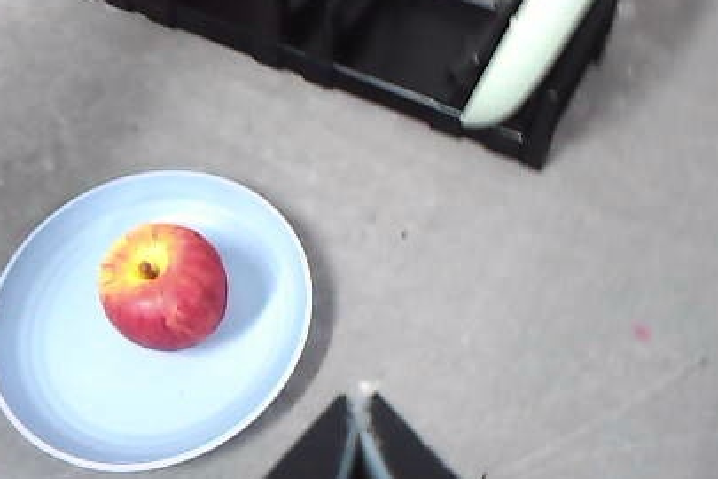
the apple aperture needed (millimeters) ... 71
the blue plate_width (millimeters) ... 200
distance camera to the table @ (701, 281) (millimeters) ... 496
Euclidean the blue plate @ (135, 408)–the plate rack @ (344, 16) (millimeters) ... 299
